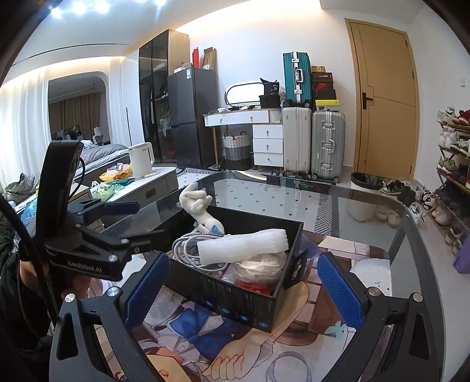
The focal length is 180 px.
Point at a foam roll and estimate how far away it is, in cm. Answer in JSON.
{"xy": [231, 248], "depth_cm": 16.9}
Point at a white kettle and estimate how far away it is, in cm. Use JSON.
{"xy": [141, 153], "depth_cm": 100.3}
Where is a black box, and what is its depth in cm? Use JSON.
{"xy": [320, 93], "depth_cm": 149.7}
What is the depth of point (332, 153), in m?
1.591
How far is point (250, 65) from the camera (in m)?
1.874
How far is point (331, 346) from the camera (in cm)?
12.7
